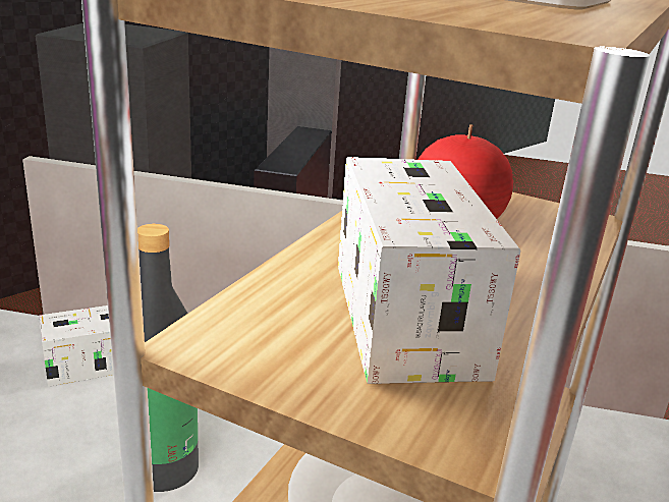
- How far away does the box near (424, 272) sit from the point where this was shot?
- The camera is 0.323 metres from the box near (424, 272).
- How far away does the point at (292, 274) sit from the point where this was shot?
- The camera is 0.450 metres from the point at (292, 274).
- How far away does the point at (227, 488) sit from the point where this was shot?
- The camera is 0.790 metres from the point at (227, 488).
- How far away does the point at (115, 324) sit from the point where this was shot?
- The camera is 0.345 metres from the point at (115, 324).
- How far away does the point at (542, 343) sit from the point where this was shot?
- The camera is 0.240 metres from the point at (542, 343).
